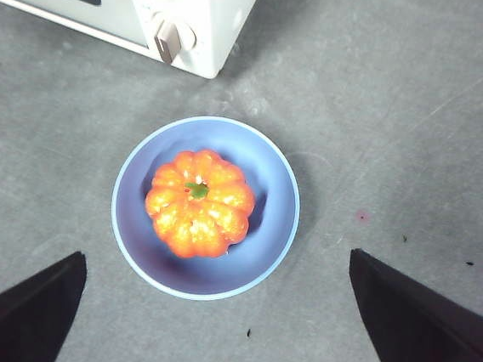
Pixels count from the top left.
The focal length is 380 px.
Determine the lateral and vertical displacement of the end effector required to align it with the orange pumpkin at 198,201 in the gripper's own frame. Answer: 1.4 cm to the left; 4.7 cm down.
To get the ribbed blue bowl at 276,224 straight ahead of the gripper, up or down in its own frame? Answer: Down.
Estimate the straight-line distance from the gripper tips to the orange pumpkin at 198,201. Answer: 15.1 cm.
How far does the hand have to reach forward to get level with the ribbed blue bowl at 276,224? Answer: 15.8 cm.
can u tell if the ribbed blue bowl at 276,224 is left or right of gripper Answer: Right.
